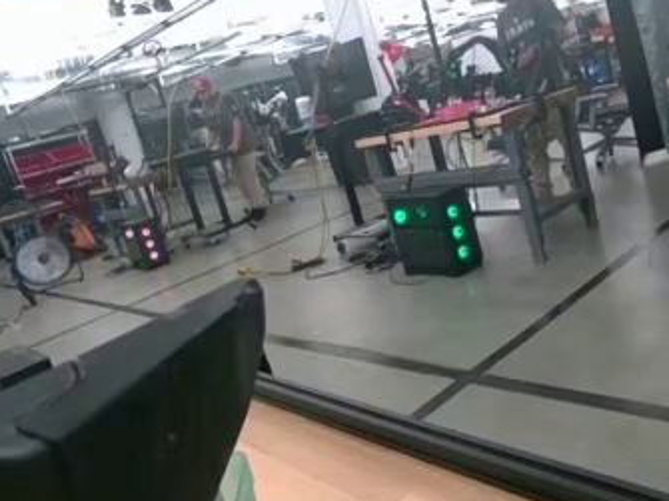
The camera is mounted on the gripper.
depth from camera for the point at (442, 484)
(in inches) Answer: 18.2 inches.
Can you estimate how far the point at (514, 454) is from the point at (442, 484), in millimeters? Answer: 63 millimeters.
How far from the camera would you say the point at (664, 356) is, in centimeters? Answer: 206.9 centimeters.
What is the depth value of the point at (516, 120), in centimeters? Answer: 322.2 centimeters.
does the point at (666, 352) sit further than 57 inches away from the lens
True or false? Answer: True.
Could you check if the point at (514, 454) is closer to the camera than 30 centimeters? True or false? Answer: False.
